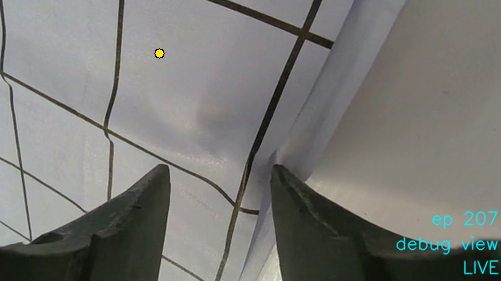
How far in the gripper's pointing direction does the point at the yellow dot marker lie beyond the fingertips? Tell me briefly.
It's 4.7 cm.

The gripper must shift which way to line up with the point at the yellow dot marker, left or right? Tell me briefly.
Easy: left.

